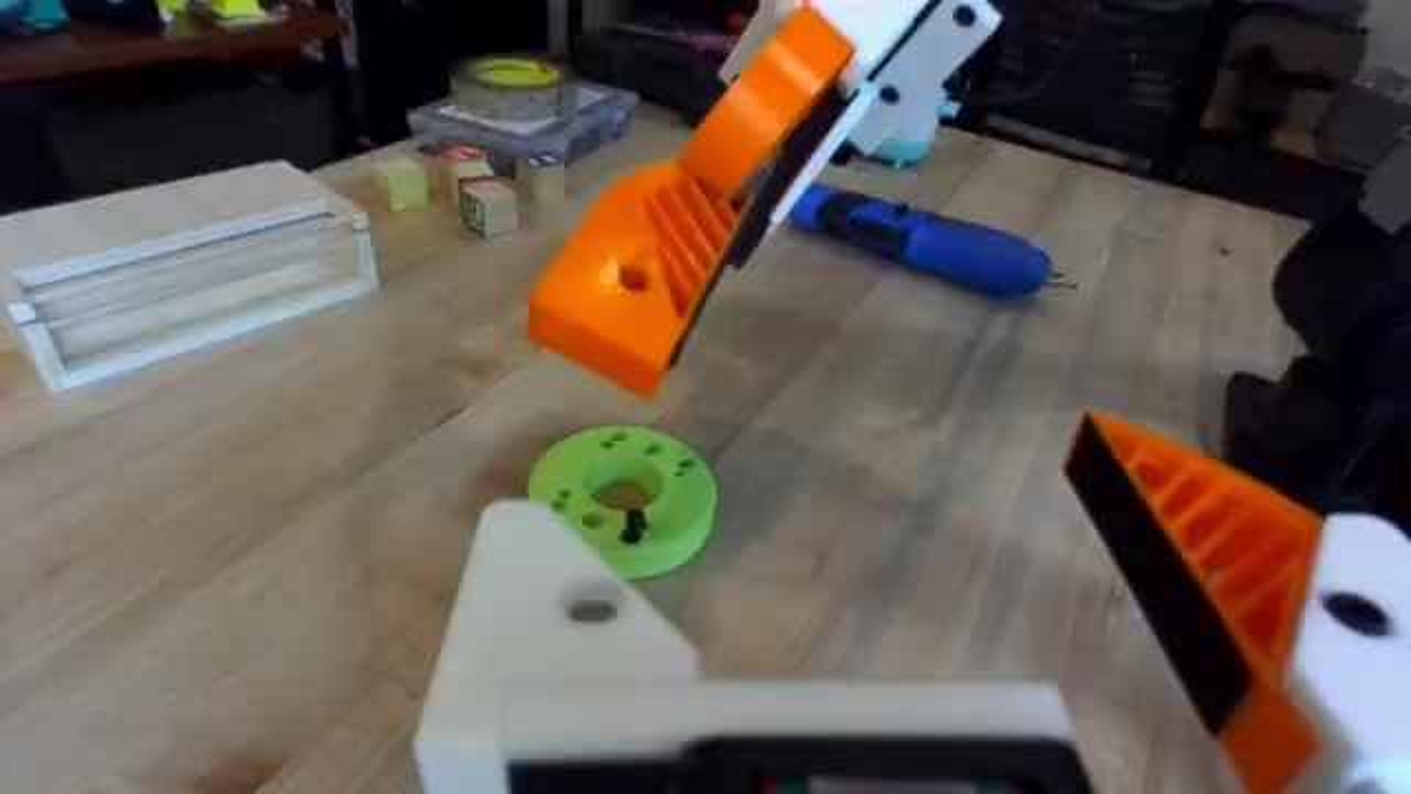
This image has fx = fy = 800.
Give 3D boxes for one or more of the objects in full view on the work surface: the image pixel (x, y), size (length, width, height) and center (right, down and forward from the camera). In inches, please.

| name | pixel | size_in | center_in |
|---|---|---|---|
| green plastic disc | [642, 499] | [3.4, 2.8, 1.0] | [-1.3, 1.9, 14.9] |

